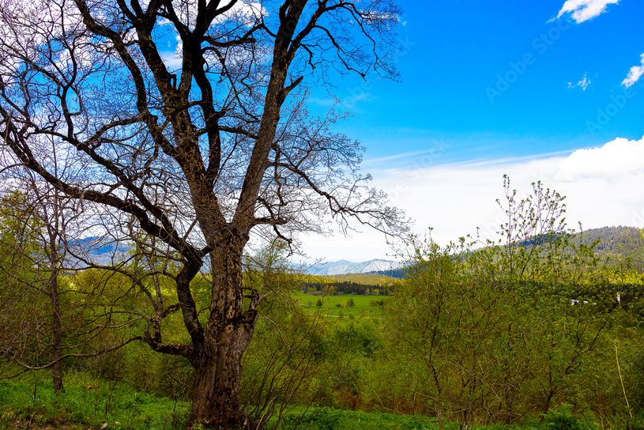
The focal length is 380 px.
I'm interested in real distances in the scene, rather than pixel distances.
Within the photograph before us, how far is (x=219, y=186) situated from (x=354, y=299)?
80.3 feet

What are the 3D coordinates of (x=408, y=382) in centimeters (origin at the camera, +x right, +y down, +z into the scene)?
(270, 525, 1202)

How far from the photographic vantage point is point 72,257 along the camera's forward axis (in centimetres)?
458

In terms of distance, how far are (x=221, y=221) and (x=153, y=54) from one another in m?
3.92

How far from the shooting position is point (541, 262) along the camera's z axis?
891 cm

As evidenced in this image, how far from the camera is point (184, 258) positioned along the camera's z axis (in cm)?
615

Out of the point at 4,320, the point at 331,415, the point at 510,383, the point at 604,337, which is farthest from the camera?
the point at 331,415

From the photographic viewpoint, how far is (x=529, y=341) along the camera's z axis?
25.0 feet

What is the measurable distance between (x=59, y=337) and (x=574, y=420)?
7.15 metres

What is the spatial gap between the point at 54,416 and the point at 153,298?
85.3 inches

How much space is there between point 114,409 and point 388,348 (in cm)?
1415

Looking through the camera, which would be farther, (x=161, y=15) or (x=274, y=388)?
(x=161, y=15)

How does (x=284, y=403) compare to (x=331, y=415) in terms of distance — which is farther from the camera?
(x=331, y=415)

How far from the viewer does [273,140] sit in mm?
7612

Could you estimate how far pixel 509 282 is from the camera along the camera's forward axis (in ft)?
27.8

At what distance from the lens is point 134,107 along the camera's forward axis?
254 inches

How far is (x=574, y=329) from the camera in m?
8.18

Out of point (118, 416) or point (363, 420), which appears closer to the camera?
point (118, 416)

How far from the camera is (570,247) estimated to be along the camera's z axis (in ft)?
28.5

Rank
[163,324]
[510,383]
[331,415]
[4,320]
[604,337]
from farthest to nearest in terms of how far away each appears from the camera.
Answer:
[163,324], [331,415], [604,337], [510,383], [4,320]

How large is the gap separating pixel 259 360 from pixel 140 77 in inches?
471

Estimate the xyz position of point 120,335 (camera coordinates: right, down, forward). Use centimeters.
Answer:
(-683, 407, 1274)

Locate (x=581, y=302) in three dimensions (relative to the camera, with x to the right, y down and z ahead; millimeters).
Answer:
(5856, 1973, 8737)
